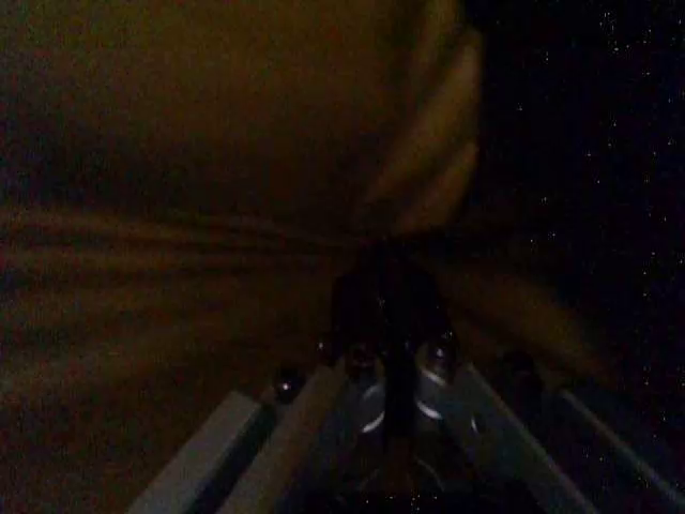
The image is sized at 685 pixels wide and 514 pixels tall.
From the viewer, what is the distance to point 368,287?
116mm
